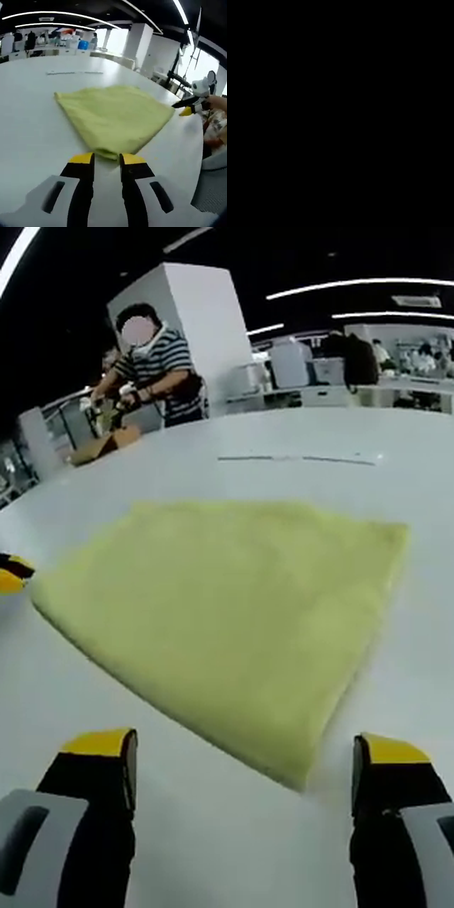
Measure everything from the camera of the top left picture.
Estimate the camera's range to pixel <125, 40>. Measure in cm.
404.7

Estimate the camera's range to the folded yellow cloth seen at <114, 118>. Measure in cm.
21.8

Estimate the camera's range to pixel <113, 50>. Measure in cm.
471.3

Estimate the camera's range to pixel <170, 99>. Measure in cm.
49.5

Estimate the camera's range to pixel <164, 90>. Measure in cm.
59.7

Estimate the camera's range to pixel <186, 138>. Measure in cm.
23.9

